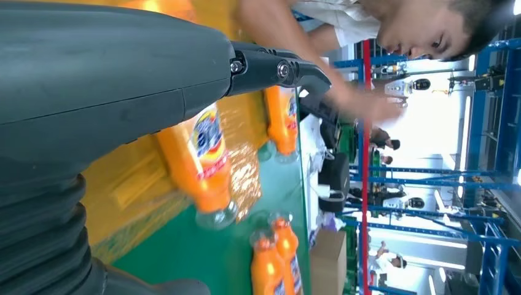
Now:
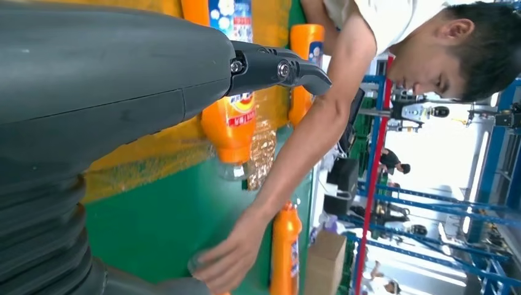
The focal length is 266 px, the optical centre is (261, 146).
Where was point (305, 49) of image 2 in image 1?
hidden
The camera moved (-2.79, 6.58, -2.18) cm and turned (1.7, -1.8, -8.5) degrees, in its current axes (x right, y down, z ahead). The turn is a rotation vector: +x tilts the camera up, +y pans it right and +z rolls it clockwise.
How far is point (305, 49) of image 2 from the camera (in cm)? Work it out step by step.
Match in image 1: hidden, so can't triangulate
Depth by eye ≈ 56.1 cm
